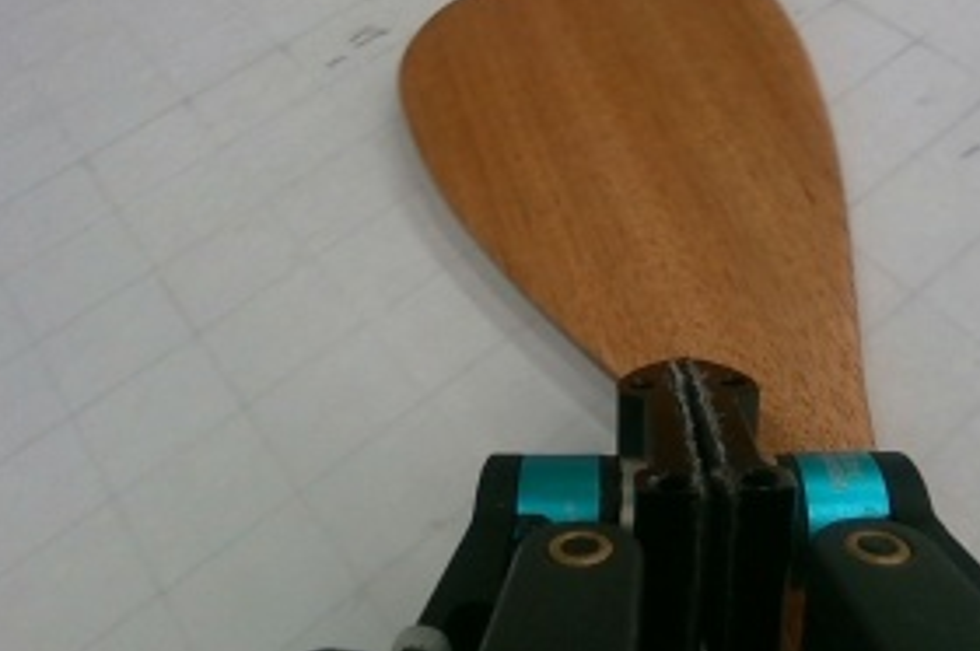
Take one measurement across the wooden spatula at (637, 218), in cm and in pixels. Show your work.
Actual size ≈ 5.9 cm
Endpoints: (479, 236), (840, 195)
Apparent size = √((840 − 479)² + (236 − 195)²) = 363 px
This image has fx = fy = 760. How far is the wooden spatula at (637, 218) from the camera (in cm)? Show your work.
Distance = focal length × actual size / apparent size = 760 × 5.9 / 363 = 12.4 cm
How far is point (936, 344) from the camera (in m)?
0.119
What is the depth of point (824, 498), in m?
0.076
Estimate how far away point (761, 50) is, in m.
0.143
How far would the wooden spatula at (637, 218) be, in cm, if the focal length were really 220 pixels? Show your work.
Distance = focal length × actual size / apparent size = 220 × 5.9 / 363 = 3.6 cm
